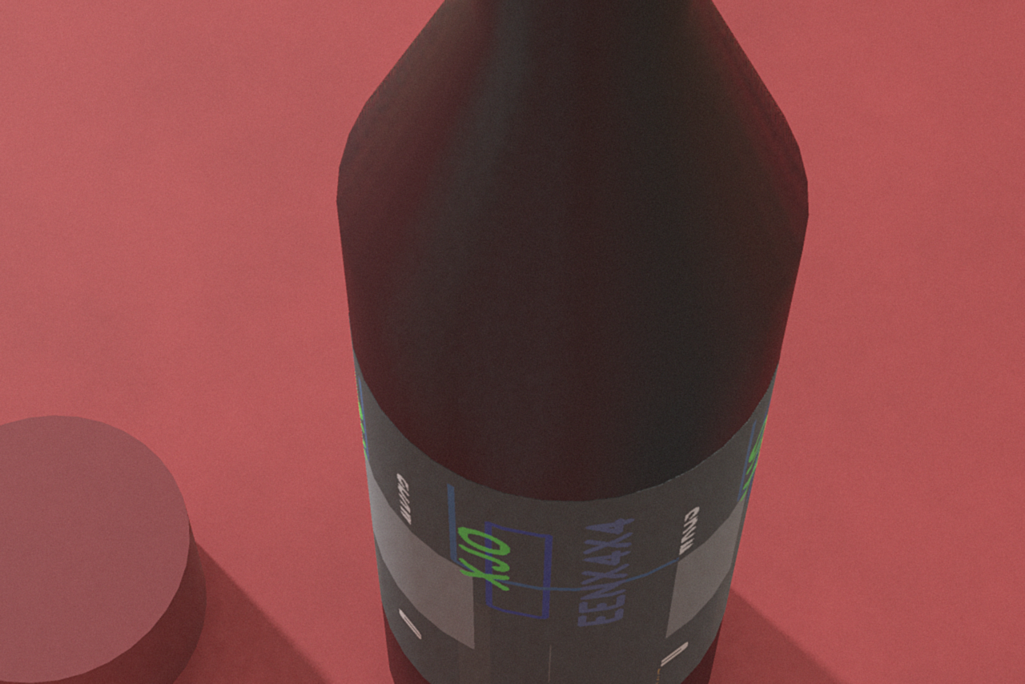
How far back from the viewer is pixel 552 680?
1.481ft

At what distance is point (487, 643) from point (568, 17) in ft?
0.562

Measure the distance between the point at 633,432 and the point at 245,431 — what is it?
0.693 ft

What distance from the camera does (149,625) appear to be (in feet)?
1.621

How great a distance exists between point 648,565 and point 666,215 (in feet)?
0.319

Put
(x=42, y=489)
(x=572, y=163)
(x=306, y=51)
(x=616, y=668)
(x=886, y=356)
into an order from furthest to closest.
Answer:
(x=306, y=51)
(x=886, y=356)
(x=42, y=489)
(x=616, y=668)
(x=572, y=163)

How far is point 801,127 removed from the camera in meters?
0.601

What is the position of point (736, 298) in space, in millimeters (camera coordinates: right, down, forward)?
(34, -7, 350)

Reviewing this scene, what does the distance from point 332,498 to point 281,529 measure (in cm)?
1.4

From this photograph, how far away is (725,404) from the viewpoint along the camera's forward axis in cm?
37.1

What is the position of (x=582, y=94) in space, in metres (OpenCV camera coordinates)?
(0.010, -0.034, 0.317)

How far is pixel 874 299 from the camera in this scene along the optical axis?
0.575 metres

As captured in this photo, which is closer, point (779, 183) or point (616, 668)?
point (779, 183)

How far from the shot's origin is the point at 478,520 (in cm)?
39.5

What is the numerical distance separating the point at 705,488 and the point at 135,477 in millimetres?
165

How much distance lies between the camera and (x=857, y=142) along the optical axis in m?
0.599

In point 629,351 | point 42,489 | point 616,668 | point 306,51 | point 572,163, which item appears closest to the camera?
point 572,163

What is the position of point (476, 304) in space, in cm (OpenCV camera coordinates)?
(-0.5, -0.6, 34.3)

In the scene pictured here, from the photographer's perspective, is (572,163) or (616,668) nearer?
(572,163)

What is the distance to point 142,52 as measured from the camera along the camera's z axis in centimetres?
61.2

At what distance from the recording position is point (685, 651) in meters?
0.465

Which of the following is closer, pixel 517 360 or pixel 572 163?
pixel 572 163

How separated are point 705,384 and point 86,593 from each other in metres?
0.192
